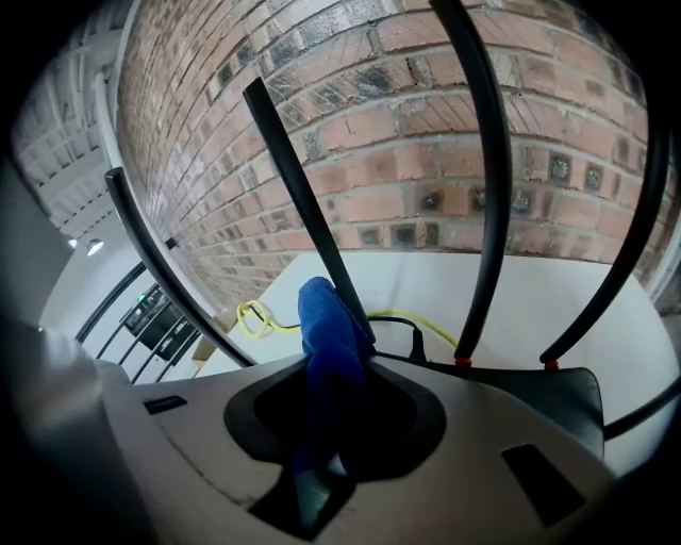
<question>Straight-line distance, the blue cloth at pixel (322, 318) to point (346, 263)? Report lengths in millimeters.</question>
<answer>226 mm</answer>
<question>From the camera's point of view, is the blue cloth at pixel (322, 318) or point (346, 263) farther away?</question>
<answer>point (346, 263)</answer>
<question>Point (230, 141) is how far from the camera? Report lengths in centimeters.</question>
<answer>27 cm</answer>
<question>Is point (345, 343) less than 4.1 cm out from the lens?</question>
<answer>nope</answer>
